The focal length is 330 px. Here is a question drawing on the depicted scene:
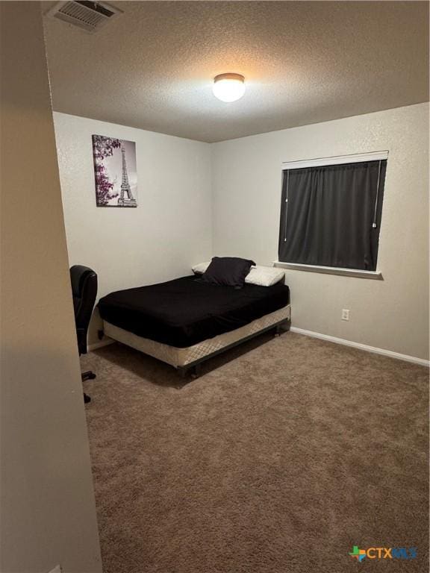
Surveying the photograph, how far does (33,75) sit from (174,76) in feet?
5.87

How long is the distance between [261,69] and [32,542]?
260 centimetres

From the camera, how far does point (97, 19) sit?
62.7 inches

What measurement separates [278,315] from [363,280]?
101 centimetres

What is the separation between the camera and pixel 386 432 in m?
2.25

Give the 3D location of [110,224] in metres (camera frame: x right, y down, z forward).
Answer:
(-1.15, -0.69, 3.61)

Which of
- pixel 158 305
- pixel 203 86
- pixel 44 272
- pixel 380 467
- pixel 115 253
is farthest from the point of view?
pixel 115 253

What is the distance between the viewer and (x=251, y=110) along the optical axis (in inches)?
119

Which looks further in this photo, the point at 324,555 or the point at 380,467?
the point at 380,467

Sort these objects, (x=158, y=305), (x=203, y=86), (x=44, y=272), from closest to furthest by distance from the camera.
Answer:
(x=44, y=272) < (x=203, y=86) < (x=158, y=305)

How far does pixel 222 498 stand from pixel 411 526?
3.00 feet

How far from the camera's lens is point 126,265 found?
12.5ft

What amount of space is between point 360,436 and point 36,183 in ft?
7.76

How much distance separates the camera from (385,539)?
4.98 feet

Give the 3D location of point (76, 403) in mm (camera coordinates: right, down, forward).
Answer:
(-388, 327, 918)

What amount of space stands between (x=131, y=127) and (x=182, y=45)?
6.54 ft

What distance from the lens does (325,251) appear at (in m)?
3.70

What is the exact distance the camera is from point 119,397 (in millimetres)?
2678

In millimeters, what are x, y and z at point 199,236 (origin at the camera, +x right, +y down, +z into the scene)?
(-217, -715, 4656)

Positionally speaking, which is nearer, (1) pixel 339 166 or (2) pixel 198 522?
(2) pixel 198 522

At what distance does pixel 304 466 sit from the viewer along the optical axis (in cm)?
194

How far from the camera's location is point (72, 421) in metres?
0.92

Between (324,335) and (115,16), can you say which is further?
(324,335)
